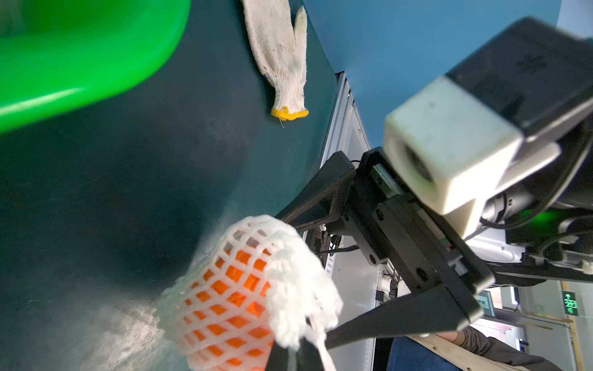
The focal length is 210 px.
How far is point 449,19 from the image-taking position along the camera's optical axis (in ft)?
1.106

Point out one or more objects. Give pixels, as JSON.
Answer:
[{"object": "fruit", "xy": [231, 289]}]

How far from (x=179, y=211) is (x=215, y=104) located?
98 mm

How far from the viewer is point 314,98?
348 mm

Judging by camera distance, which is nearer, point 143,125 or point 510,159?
point 510,159

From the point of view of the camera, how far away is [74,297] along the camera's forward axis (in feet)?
0.403

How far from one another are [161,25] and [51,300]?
0.147 meters

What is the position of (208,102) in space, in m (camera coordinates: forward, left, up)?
(0.190, 0.078, 0.082)

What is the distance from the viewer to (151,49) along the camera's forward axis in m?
0.075

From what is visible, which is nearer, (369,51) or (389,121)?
(389,121)

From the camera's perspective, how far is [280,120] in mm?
272

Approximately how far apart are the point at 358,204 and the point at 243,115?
150mm

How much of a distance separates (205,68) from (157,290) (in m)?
0.179

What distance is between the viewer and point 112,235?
0.137 meters

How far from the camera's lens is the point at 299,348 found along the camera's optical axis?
0.071 meters

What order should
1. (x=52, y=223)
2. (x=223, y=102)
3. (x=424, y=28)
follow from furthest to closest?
(x=424, y=28), (x=223, y=102), (x=52, y=223)

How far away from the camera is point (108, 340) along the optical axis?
0.136m

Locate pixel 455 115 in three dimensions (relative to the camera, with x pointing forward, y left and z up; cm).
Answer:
(6.5, -5.1, 2.4)
